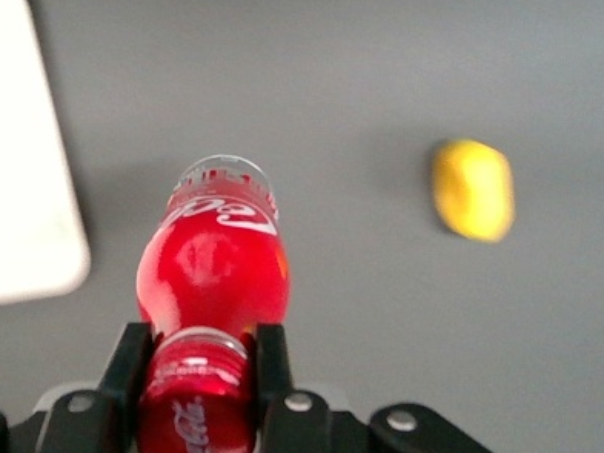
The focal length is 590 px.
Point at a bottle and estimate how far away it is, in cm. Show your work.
Location: (214, 264)
Opposite edges: (145, 320), (280, 320)
Size in pixels = 280 − 145 = 135 px
Physical size ≈ 3.7 cm
Distance = focal length × physical size / size in pixels = 590 × 3.7 / 135 = 16.2 cm
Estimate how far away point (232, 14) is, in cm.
45.7
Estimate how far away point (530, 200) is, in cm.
50.1
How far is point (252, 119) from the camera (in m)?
0.477
